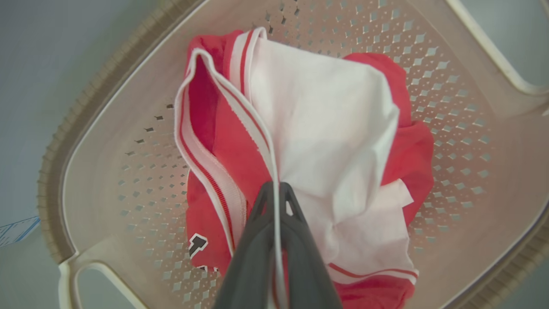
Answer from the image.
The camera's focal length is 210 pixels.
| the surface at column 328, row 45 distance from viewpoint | 235 millimeters |
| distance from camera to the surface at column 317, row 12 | 228 millimeters |
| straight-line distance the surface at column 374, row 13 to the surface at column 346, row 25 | 39 millimeters |
